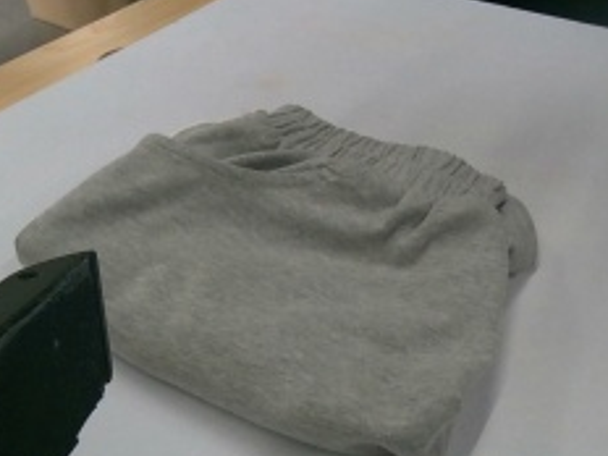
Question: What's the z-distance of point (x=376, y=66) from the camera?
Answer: 0.464 meters

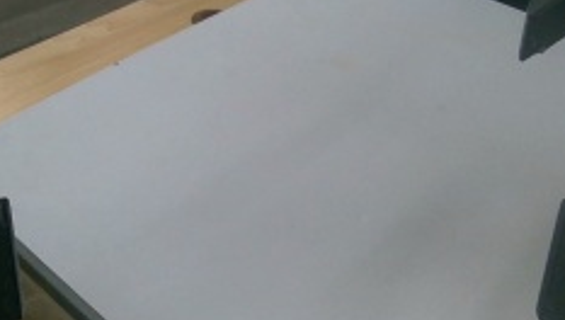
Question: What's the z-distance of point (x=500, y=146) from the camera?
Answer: 0.445 meters

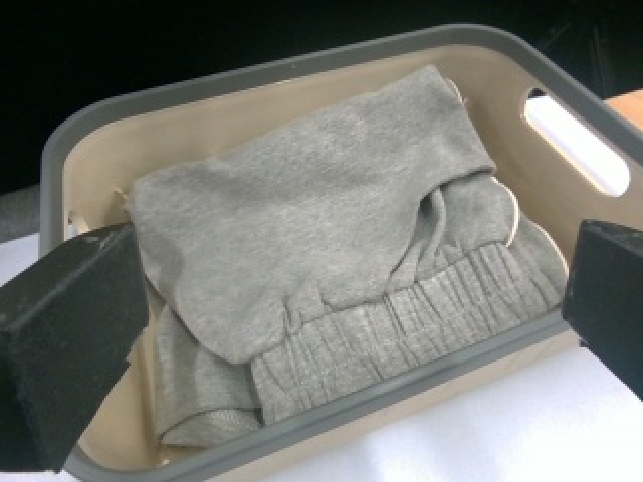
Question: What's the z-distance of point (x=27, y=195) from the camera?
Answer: 1.195 meters

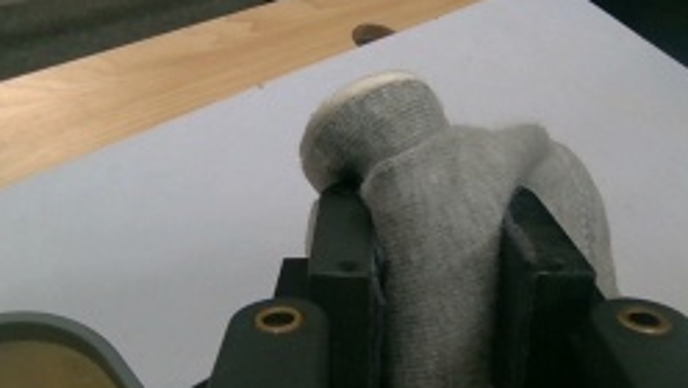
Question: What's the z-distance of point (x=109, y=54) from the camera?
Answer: 0.451 meters

